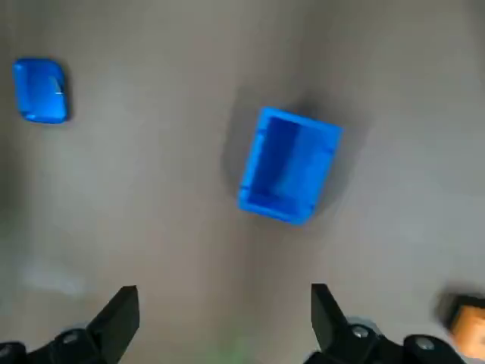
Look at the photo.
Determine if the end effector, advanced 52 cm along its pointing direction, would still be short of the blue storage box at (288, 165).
No
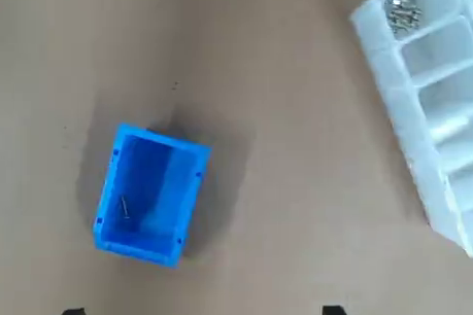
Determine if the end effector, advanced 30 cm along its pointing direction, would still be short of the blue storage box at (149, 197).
Yes
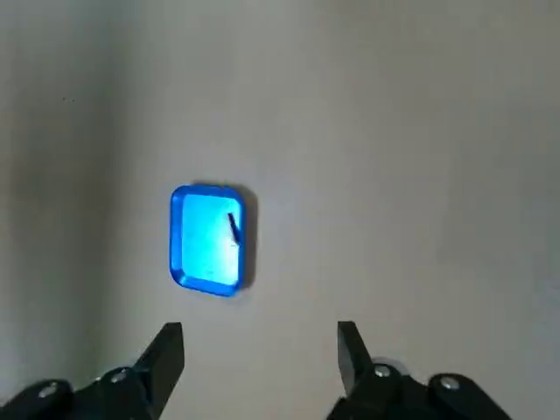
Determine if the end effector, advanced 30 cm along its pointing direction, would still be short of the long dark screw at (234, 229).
No
